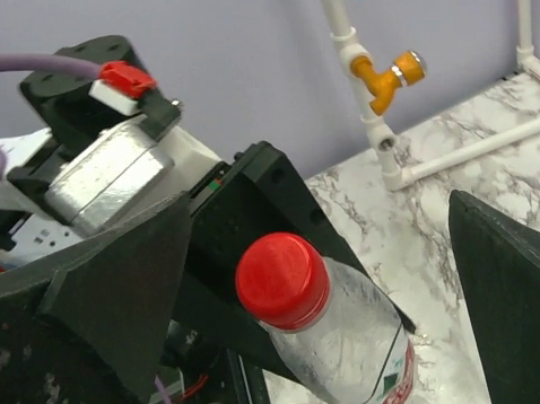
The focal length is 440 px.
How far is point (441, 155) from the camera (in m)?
0.825
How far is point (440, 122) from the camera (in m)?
0.890
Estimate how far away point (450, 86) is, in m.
0.926
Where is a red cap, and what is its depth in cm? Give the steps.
Pixel: (282, 279)
Edges: (249, 248), (316, 315)
Size in pixels = sqrt((316 - 249)**2 + (315 - 248)**2) = 95 px
Physical size ~ 3.3 cm
Depth = focal length * physical size / size in pixels = 440 * 3.3 / 95 = 15.3 cm
